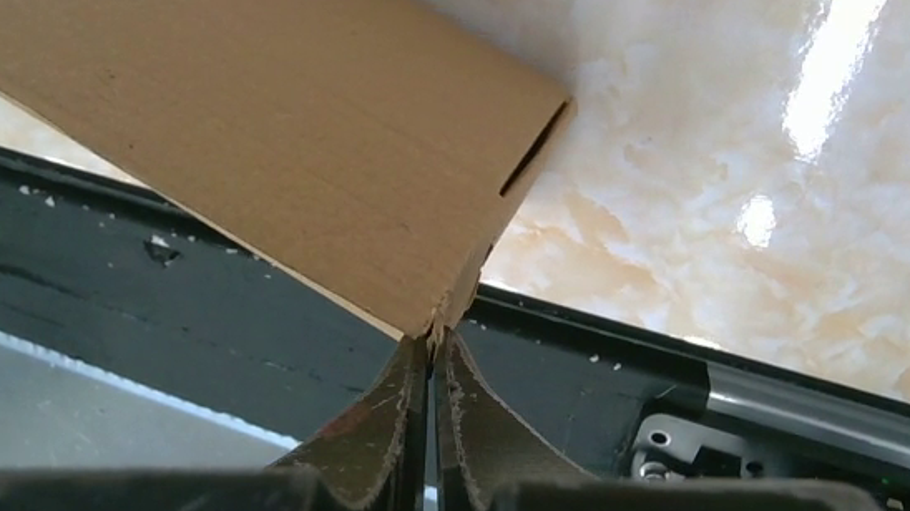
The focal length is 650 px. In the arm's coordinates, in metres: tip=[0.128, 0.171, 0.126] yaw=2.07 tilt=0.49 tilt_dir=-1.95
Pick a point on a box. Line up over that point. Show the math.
Box: pixel (296, 102)
Spot straight below the gripper: (537, 165)
Gap right in the image ≈ -0.044 m
Gap up in the image ≈ 0.045 m
Image right, in the arm's axes = (cos(yaw), sin(yaw)) = (cos(2.07), sin(2.07)) = (-0.479, 0.878)
Image up, in the arm's axes = (-sin(yaw), cos(yaw)) = (-0.878, -0.479)
Move = gap right × image right + gap up × image up = -0.044 × (-0.479, 0.878) + 0.045 × (-0.878, -0.479) = (-0.018, -0.060) m
Goal = tip + move = (0.128, 0.171) + (-0.018, -0.060) = (0.110, 0.111) m
Length of the move = √((-0.018)² + (-0.060)²) = 0.063 m
Lined up before the move (within 0.02 m)? 0.063 ≥ 0.02, so no
